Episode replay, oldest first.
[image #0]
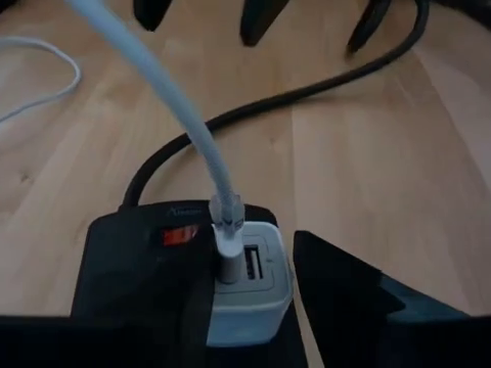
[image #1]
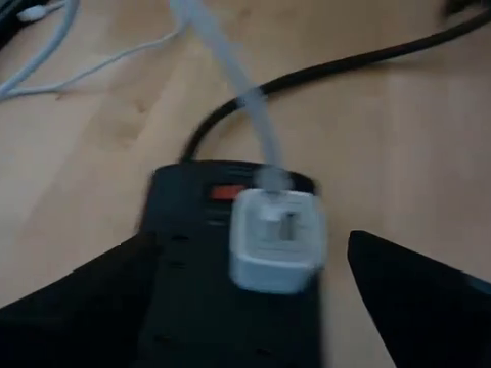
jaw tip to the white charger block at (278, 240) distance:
0.6 inches
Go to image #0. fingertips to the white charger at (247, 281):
0.5 inches
